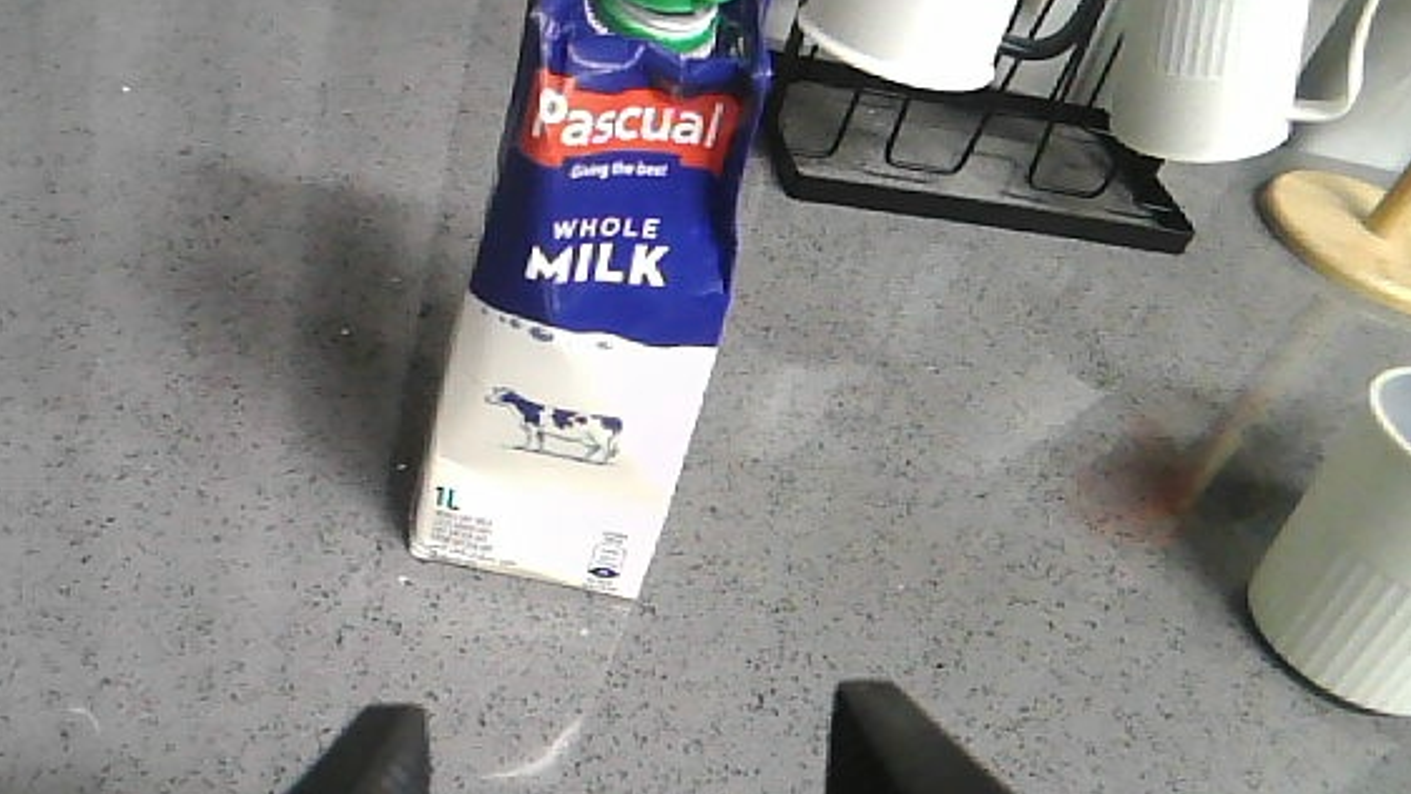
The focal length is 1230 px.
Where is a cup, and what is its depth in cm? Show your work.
Position in the image: (1357, 591)
Opposite edges: (1357, 415), (1357, 704)
Apparent span = 704 − 415 = 289 px
Real span ≈ 10.2 cm
Depth = focal length × real span ÷ apparent span = 1230 × 10.2 ÷ 289 = 43.4 cm
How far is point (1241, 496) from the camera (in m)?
0.51
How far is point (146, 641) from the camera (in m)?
0.34
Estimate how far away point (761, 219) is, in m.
0.58
